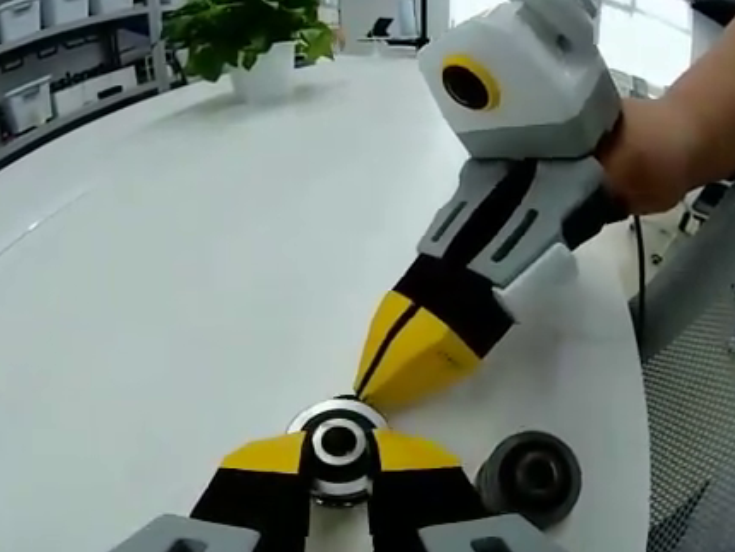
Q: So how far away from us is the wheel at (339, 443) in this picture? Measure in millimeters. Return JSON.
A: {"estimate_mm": 124}
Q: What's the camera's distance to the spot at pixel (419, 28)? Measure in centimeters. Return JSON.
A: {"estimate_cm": 162.9}
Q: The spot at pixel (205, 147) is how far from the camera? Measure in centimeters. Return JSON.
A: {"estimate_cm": 44.1}
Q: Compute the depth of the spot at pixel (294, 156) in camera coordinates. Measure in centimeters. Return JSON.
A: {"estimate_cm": 39.7}
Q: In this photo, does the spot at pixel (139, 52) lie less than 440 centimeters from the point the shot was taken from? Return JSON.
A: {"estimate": true}
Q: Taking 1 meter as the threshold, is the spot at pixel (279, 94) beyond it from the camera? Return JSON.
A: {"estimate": false}
